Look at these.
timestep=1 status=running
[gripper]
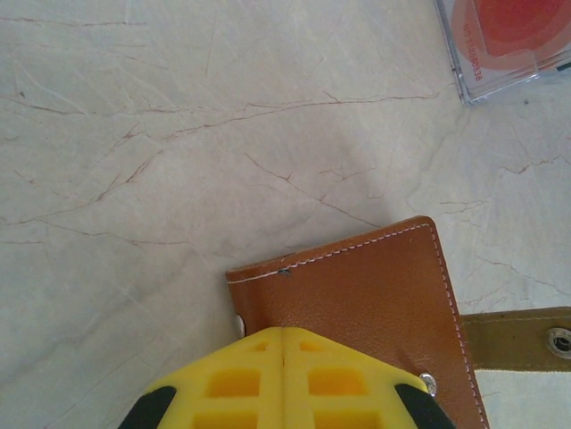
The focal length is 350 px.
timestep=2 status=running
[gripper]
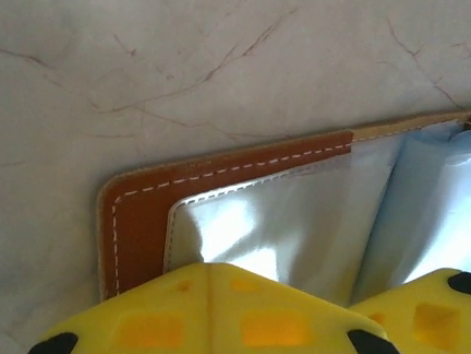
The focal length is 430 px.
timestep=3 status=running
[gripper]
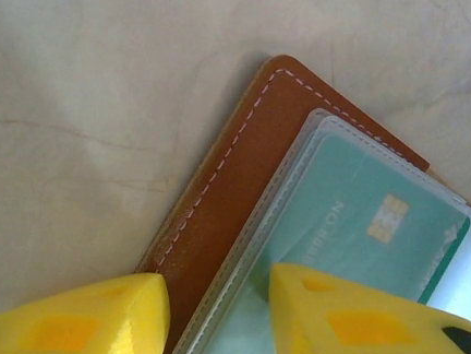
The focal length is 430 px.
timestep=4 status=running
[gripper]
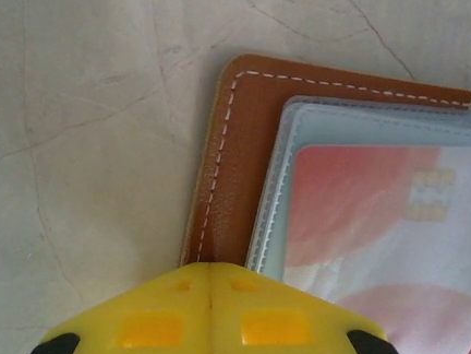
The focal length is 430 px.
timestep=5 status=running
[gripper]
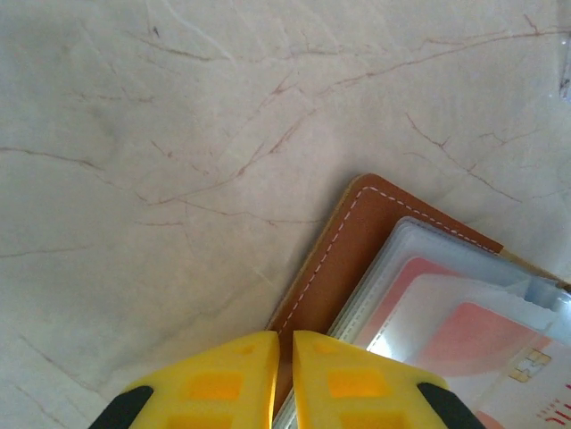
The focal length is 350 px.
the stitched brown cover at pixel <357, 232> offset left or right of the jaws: 0.7 inches to the right
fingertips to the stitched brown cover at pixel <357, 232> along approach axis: 0.3 inches
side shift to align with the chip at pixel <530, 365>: 2.7 inches to the right
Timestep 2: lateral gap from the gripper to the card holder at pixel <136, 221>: 0.5 inches to the left
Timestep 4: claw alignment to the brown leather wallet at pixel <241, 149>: 0.2 inches to the right / 1.2 inches up
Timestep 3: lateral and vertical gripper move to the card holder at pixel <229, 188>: 0.2 inches to the right / 0.8 inches up
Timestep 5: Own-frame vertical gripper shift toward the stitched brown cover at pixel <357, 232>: up
